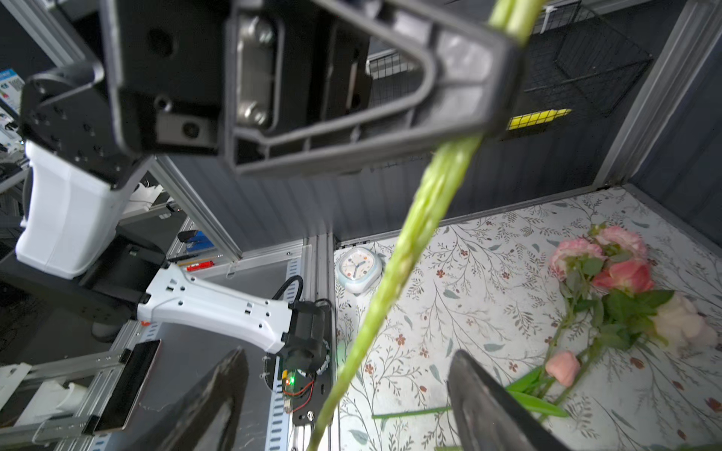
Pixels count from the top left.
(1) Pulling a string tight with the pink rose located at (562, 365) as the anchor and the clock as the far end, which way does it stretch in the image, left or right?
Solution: left
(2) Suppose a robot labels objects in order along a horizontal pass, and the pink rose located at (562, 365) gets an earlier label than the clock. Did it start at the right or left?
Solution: right
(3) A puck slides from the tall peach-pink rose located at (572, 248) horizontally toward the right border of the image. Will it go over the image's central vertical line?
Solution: no
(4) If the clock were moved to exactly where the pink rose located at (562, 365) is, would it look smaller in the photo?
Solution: no
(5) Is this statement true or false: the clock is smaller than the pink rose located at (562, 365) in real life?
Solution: false
